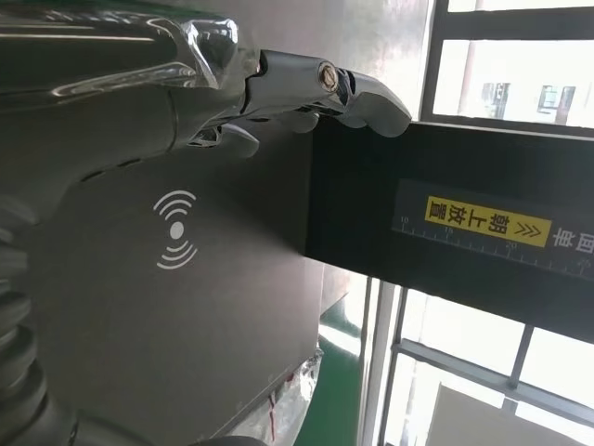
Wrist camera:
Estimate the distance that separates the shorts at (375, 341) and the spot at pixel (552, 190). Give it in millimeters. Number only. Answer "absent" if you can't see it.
absent
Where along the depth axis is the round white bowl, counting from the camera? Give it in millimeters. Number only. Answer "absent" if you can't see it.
absent
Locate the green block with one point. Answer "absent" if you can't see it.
absent
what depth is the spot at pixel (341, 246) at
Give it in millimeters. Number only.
364
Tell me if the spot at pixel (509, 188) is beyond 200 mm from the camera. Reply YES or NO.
YES
